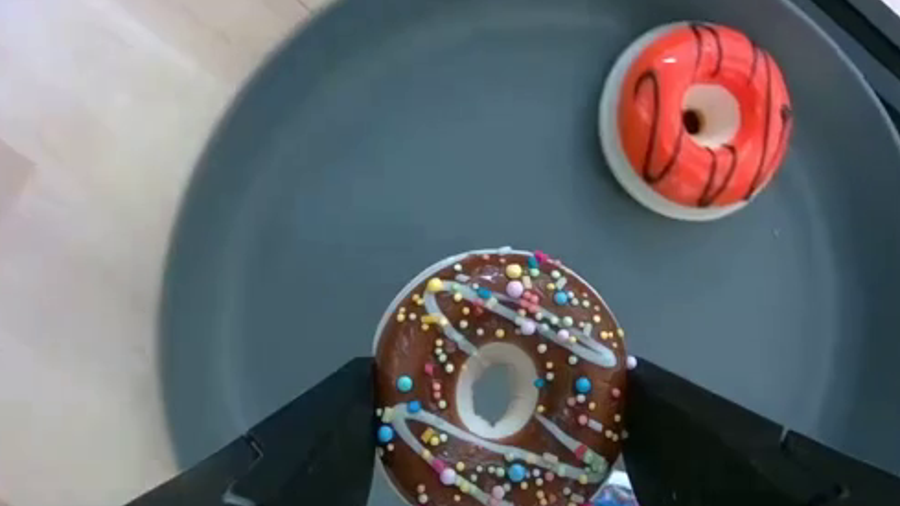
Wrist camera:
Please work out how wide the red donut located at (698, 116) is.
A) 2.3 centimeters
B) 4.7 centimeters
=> B)
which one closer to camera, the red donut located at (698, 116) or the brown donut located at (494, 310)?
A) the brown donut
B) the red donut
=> A)
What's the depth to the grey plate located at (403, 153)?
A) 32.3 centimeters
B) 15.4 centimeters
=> B)
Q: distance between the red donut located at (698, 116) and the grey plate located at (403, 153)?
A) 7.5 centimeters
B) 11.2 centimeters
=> A)
